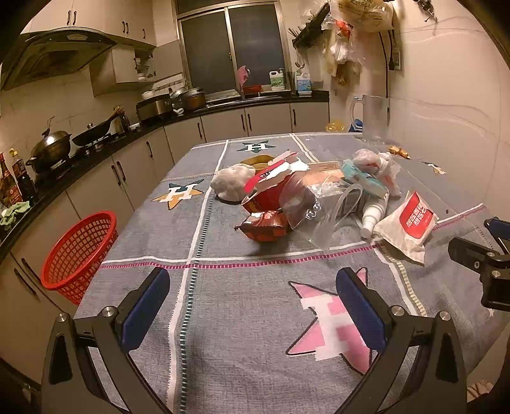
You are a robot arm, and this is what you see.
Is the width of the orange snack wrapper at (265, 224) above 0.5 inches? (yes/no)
Yes

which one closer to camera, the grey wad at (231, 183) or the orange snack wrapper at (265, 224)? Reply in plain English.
The orange snack wrapper is nearer.

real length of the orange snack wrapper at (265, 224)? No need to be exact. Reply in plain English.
I'd say 2 inches.

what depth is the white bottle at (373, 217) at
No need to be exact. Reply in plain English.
Around 8 inches.

